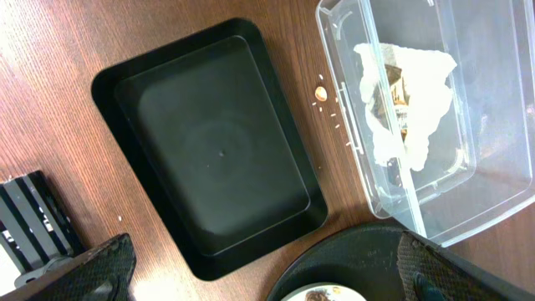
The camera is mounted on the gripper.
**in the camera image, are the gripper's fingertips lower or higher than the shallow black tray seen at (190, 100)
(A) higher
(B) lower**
B

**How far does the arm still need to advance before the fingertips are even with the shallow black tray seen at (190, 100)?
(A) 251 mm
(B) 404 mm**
A

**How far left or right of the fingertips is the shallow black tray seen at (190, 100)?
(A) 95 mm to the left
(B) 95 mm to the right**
A

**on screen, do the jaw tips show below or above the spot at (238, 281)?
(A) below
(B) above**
B

